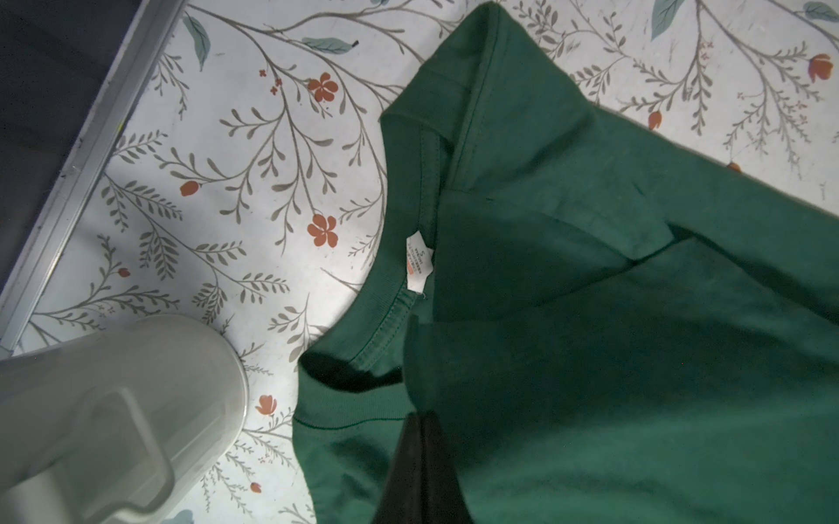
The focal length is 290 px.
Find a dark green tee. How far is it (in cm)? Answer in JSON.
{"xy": [537, 180], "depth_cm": 16.3}
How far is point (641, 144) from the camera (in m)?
0.168
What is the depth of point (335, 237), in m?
0.173
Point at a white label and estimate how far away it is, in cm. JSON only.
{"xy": [421, 268], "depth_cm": 16.6}
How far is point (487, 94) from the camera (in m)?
0.157
